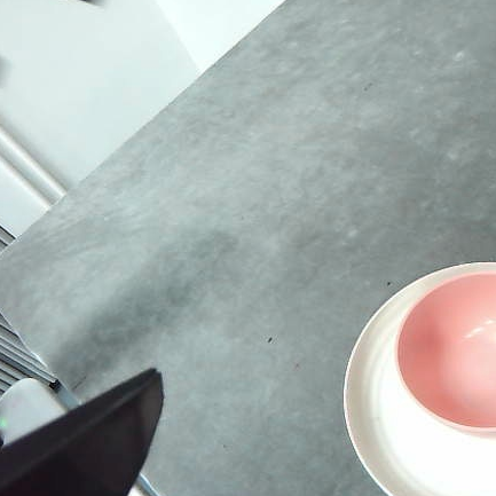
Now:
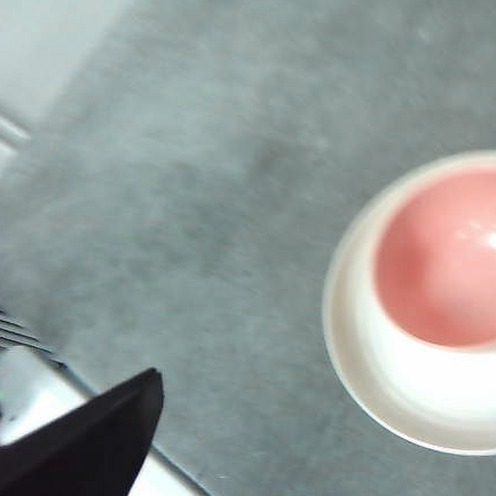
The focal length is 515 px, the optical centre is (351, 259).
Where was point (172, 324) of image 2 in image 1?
[191, 378]
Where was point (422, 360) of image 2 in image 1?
[429, 440]
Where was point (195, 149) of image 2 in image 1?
[235, 221]
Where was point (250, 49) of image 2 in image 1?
[296, 144]
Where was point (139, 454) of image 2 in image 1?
on the gripper
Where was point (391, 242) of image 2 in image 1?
[413, 327]
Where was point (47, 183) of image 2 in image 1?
[86, 232]
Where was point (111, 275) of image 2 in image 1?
[137, 324]
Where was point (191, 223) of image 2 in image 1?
[222, 287]
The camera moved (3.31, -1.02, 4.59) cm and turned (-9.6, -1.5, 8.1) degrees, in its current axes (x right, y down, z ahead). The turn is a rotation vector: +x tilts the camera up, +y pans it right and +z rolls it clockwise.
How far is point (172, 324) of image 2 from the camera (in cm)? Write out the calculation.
Match in image 1: (191, 378)
Lens distortion: small
With the camera's turn undone = (191, 378) rotated by (9.6, 1.5, -8.1) degrees = (221, 309)
Shift in x = 221 - 172 = 49 px
Pixels from centre = 221 - 351 = -130 px
Depth = (focal length * move right - pixels from centre * move ahead) / shift = (515 * 3.31 - (-130) * 4.59) / 49 = (1704.65 - (-596.7)) / 49 = 2301.35 / 49 = 47.0 cm
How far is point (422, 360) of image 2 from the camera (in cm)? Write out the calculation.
Match in image 1: (429, 440)
Lens distortion: small
With the camera's turn undone = (429, 440) rotated by (9.6, 1.5, -8.1) degrees = (457, 335)
Shift in x = 457 - 422 = 35 px
Pixels from centre = 457 - 351 = 106 px
Depth = (focal length * move right - pixels from centre * move ahead) / shift = (515 * 3.31 - 106 * 4.59) / 35 = (1704.65 - 486.54) / 35 = 1218.11 / 35 = 34.8 cm
